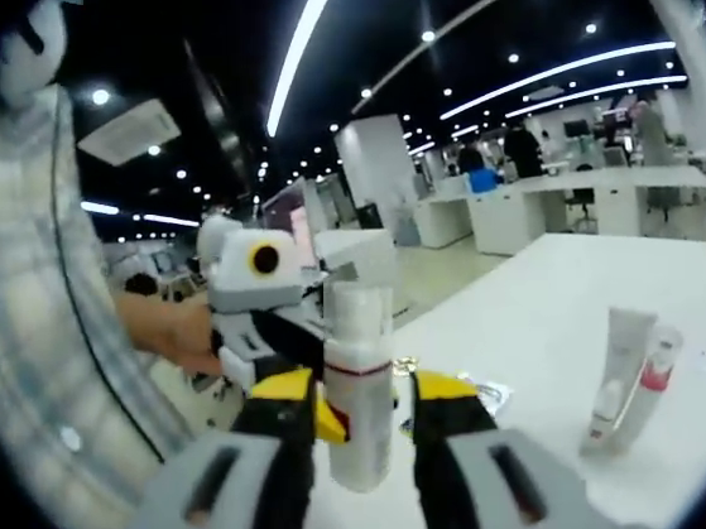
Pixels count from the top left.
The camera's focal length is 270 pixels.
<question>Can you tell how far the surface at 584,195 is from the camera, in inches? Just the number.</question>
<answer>82.8</answer>
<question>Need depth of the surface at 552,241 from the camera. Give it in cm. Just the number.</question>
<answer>79.0</answer>
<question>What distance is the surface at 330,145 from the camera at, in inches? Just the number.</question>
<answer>212.9</answer>
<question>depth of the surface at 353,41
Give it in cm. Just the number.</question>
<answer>219.9</answer>
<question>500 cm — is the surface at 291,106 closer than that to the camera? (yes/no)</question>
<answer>Yes.</answer>
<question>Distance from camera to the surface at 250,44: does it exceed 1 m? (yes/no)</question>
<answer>Yes.</answer>
